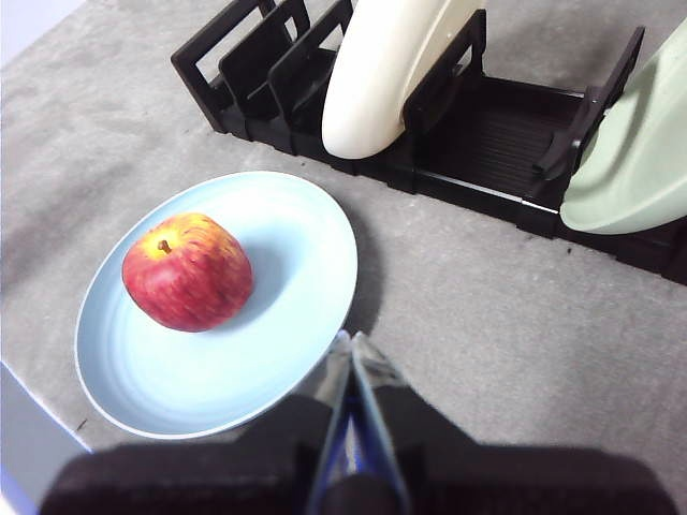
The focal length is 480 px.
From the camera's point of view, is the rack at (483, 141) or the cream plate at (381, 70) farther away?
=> The rack.
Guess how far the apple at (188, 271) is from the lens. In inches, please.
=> Approx. 11.0 inches.
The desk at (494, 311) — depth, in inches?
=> Approx. 11.3 inches.
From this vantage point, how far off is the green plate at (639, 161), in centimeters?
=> Approx. 28.1 centimeters.
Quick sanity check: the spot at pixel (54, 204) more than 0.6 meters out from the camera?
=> No.
